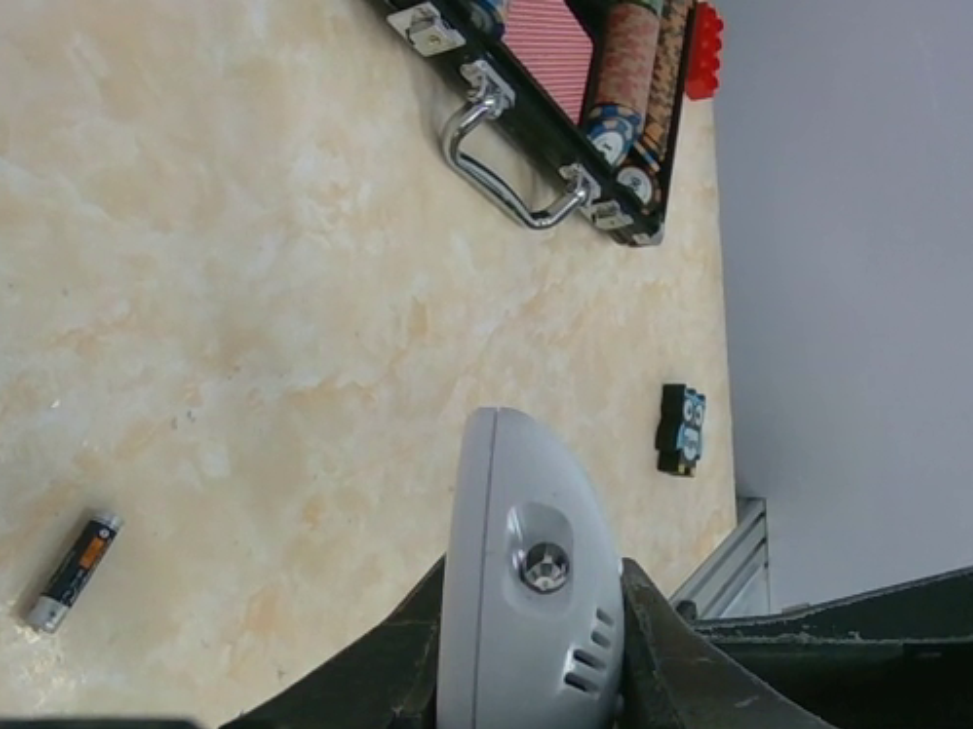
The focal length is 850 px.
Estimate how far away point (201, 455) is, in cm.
32.0
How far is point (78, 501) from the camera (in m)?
0.28
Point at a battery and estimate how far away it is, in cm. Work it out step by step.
Location: (67, 579)
Edges: (38, 628), (110, 513)
Apparent span = √((110 − 38)² + (628 − 513)²) = 136 px
Physical span ≈ 4.3 cm
Distance = focal length × physical span ÷ apparent span = 850 × 4.3 ÷ 136 = 26.9 cm
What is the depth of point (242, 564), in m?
0.34
